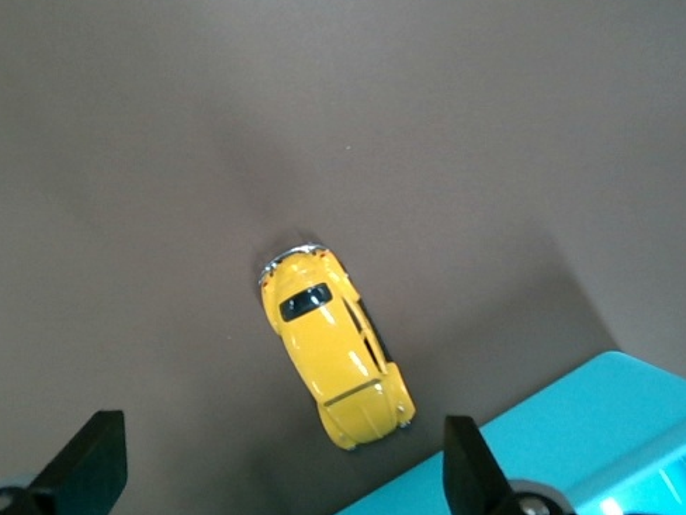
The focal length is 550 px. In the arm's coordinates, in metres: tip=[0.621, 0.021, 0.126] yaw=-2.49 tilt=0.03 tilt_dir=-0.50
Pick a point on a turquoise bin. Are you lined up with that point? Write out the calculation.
Turquoise bin: pixel (623, 436)
Going straight down, the gripper lands at: (303, 334)
Gap right in the image ≈ 0.130 m
Gap up in the image ≈ -0.030 m
Image right, in the arm's axes = (cos(yaw), sin(yaw)) = (cos(-2.49), sin(-2.49)) = (-0.795, -0.606)
Image up, in the arm's axes = (-sin(yaw), cos(yaw)) = (0.606, -0.795)
Move = gap right × image right + gap up × image up = 0.130 × (-0.795, -0.606) + (-0.030) × (0.606, -0.795) = (-0.122, -0.055) m
Goal = tip + move = (0.621, 0.021) + (-0.122, -0.055) = (0.499, -0.034) m
Length of the move = √((-0.122)² + (-0.055)²) = 0.134 m
Lined up (within 0.02 m)? 0.134 ≥ 0.02, so no
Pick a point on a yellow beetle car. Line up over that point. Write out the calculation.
Yellow beetle car: pixel (314, 307)
Going straight down, the gripper lands at: (303, 334)
Gap right in the image ≈ 0.005 m
Gap up in the image ≈ 0.014 m
Image right, in the arm's axes = (cos(yaw), sin(yaw)) = (cos(-2.49), sin(-2.49)) = (-0.795, -0.606)
Image up, in the arm's axes = (-sin(yaw), cos(yaw)) = (0.606, -0.795)
Move = gap right × image right + gap up × image up = 0.005 × (-0.795, -0.606) + 0.014 × (0.606, -0.795) = (0.005, -0.014) m
Goal = tip + move = (0.621, 0.021) + (0.005, -0.014) = (0.626, 0.007) m
Length of the move = √(0.005² + (-0.014)²) = 0.015 m
Lined up before the move (within 0.02 m)? 0.015 < 0.02, so yes
